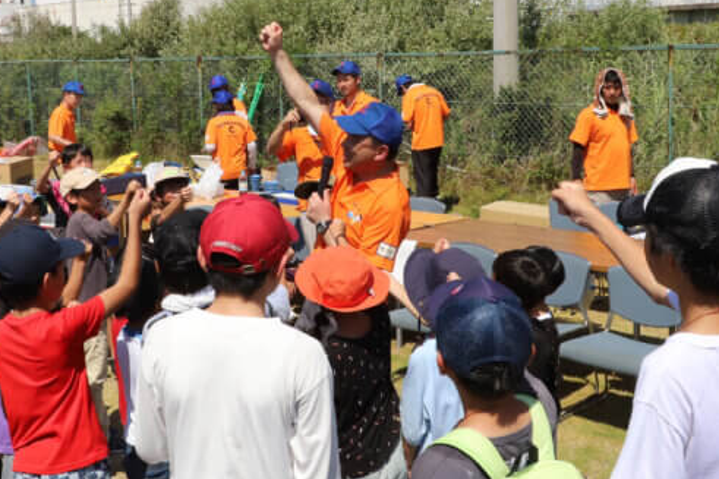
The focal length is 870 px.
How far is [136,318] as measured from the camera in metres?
3.38

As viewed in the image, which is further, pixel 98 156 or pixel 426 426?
pixel 98 156

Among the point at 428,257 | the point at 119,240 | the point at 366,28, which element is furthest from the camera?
the point at 366,28

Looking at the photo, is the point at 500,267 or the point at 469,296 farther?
the point at 500,267

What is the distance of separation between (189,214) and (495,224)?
166 inches

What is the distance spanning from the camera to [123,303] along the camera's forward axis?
298 centimetres

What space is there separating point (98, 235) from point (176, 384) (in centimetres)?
224

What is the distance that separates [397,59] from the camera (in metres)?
13.4

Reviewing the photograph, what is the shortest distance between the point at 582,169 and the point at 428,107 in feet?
7.52

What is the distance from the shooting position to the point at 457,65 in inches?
498

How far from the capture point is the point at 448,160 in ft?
40.6

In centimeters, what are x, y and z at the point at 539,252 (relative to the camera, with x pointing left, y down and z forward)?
(-67, 4, 330)

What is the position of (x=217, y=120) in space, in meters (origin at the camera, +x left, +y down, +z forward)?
(1.43, -1.20, 8.60)

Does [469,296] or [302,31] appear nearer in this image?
[469,296]

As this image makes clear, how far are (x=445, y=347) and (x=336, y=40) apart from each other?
14616mm

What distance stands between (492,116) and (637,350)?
23.7ft

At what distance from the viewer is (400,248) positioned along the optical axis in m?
4.04

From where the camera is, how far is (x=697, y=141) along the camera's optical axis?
10.9 metres

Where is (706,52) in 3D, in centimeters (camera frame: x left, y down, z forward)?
(-431, -235, 1086)

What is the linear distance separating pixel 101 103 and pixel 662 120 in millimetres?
10681

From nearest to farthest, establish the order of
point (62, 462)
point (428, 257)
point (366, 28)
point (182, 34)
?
point (62, 462), point (428, 257), point (366, 28), point (182, 34)

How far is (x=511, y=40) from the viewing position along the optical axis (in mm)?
11838

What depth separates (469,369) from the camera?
6.88 ft
